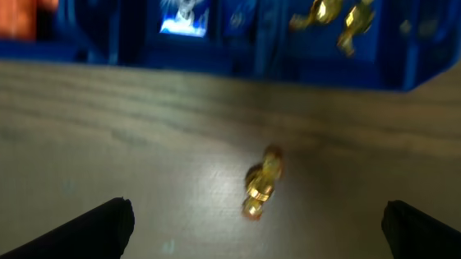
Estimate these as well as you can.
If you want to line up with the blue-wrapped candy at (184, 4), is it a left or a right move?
Left
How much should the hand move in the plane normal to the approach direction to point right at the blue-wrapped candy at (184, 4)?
Left 5.3 cm, then up 5.6 cm
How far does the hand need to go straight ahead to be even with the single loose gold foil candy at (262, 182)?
~8.9 cm
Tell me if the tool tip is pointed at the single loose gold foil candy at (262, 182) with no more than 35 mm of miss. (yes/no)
No
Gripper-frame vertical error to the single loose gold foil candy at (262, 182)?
Down 7.1 cm
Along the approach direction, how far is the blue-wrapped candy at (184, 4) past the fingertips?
~11.9 cm
